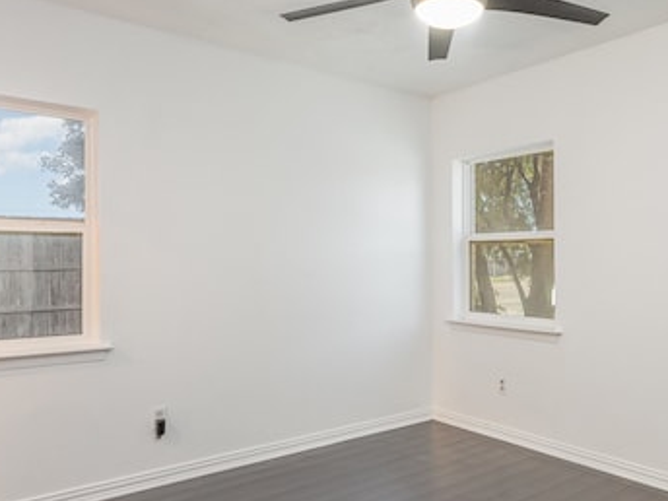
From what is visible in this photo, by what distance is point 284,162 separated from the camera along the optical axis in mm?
3914

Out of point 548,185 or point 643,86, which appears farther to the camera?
point 548,185

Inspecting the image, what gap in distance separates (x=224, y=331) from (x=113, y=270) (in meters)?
0.72

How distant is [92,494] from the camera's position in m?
3.22

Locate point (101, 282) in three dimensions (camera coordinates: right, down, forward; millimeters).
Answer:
(-1207, 176, 3307)

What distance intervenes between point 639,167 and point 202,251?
2590 millimetres

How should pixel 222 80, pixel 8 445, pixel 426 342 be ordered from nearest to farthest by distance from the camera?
1. pixel 8 445
2. pixel 222 80
3. pixel 426 342

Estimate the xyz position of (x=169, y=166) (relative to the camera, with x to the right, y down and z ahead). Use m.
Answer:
(-0.91, -0.47, 3.50)

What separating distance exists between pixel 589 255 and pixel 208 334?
2357 mm

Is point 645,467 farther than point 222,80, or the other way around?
point 222,80

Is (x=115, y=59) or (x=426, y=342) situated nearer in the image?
(x=115, y=59)

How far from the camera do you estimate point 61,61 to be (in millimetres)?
3220

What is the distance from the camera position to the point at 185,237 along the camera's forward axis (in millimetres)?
3547

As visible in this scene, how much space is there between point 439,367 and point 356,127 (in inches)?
76.8

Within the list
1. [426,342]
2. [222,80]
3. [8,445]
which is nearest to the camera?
[8,445]

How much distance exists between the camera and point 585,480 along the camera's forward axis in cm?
315

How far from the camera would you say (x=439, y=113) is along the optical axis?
456cm

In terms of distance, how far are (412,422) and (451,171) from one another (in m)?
1.94

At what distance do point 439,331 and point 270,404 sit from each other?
1.48 metres

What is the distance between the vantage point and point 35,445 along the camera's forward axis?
3109 mm

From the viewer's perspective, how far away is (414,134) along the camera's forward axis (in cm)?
454

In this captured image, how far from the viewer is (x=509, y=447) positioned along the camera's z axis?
378 centimetres

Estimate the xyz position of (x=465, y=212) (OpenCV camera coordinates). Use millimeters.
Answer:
(1040, -293, 4503)
